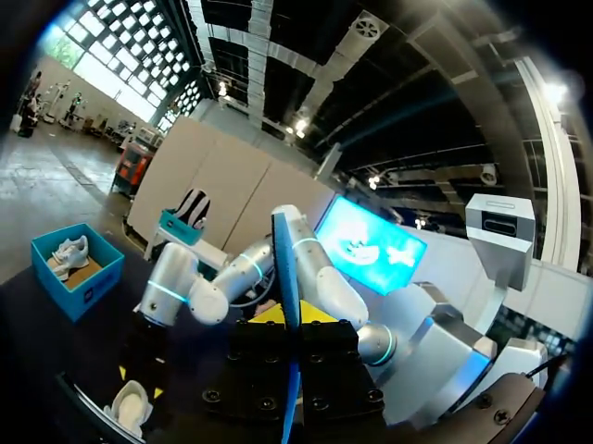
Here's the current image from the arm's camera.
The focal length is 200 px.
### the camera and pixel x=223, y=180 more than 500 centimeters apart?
no

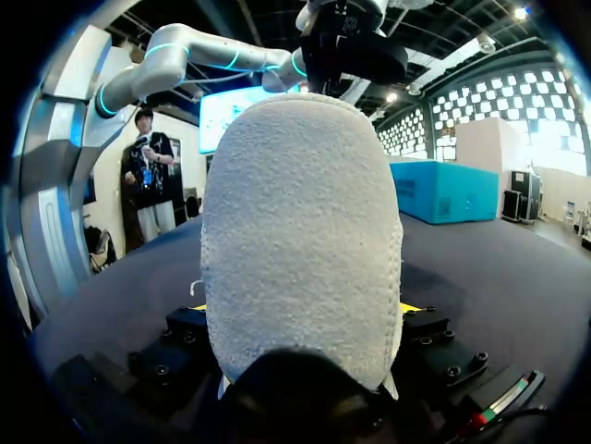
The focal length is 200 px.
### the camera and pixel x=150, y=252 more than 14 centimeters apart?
yes

